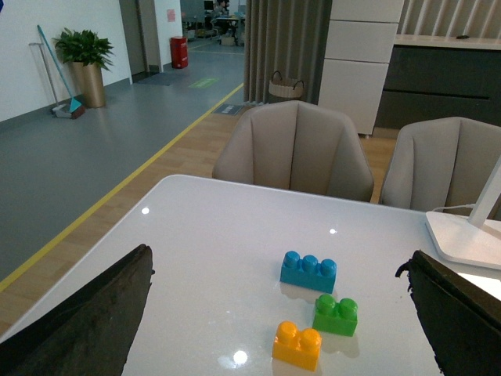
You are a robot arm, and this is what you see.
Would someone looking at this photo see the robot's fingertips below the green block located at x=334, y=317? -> No.
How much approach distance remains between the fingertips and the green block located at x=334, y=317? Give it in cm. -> About 23.1 centimetres.
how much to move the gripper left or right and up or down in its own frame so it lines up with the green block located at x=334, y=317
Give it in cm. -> Move the gripper 11.9 centimetres right and 32.5 centimetres down.
